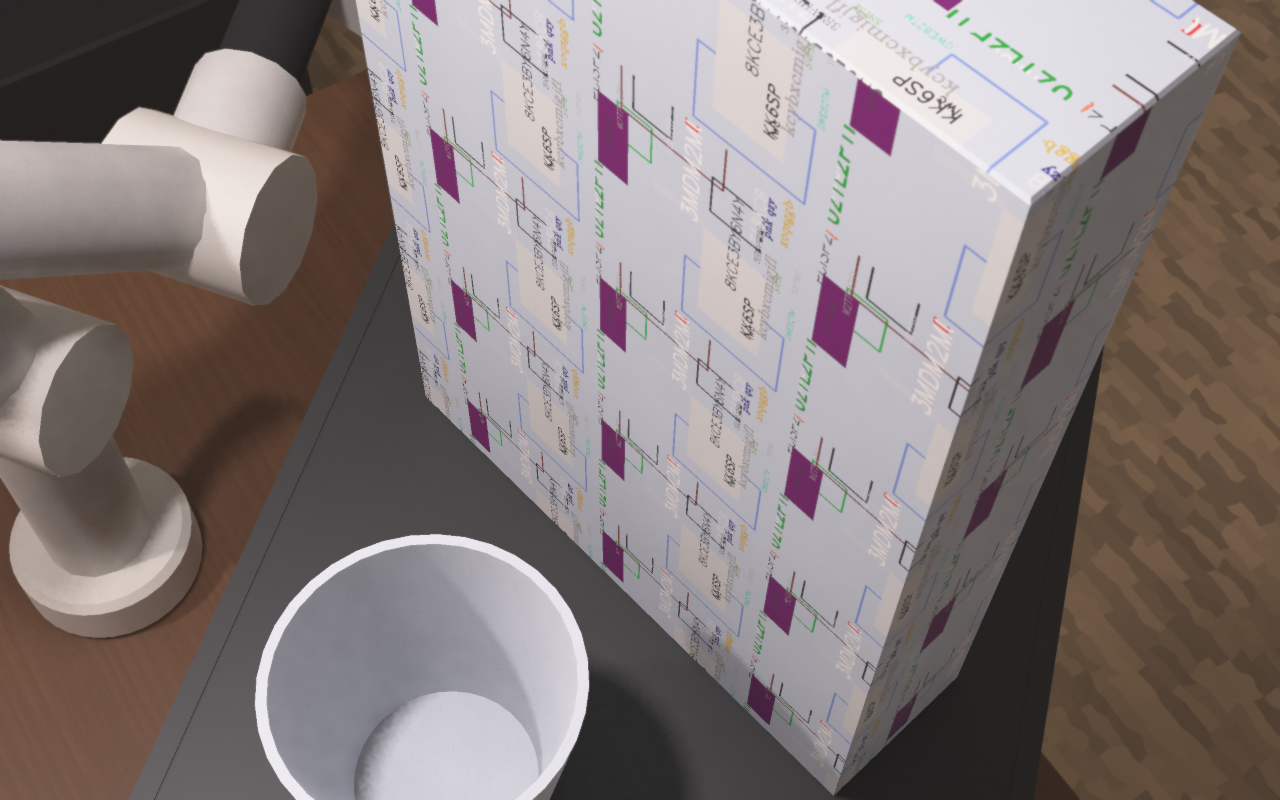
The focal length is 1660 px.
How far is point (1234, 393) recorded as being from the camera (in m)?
1.892

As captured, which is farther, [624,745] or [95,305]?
[95,305]

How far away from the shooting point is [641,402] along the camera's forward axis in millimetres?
443

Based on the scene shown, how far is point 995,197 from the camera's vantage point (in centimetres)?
27.6

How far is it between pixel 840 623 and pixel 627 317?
97 mm

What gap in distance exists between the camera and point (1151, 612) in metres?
1.742

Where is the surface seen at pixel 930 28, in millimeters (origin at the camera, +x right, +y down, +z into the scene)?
(51, -65, 291)

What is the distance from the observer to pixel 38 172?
0.633 meters

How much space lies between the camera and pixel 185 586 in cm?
86.7

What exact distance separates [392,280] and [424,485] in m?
0.089

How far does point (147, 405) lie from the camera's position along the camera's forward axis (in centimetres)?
93.8

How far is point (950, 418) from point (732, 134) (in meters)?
0.071

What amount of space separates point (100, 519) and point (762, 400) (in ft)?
1.674

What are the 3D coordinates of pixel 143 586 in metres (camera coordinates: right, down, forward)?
(-0.251, 0.094, 0.839)

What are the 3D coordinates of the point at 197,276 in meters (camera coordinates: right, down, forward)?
(-0.194, -0.054, 0.727)

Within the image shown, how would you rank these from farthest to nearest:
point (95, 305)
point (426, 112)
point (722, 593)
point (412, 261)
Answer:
point (95, 305) > point (412, 261) > point (722, 593) > point (426, 112)

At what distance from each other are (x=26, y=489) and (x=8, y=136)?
2.867 ft

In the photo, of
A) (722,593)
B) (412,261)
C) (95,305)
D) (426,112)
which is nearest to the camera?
(426,112)

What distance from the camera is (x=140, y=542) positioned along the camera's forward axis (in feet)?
2.772

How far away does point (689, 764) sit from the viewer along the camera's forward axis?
1.700 feet

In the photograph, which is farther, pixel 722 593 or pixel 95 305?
pixel 95 305

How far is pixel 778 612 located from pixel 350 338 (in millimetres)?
220
